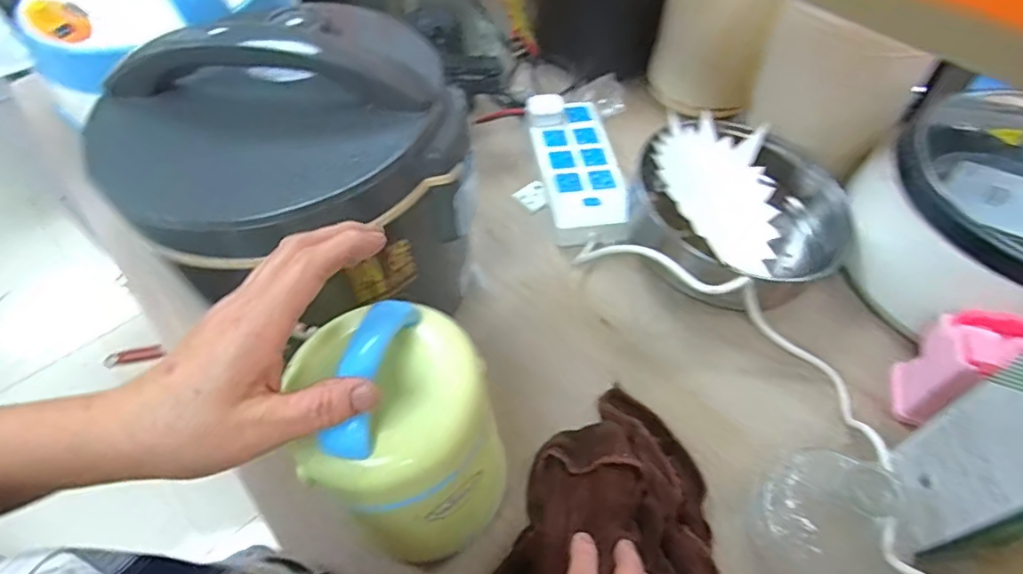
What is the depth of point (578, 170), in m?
0.70
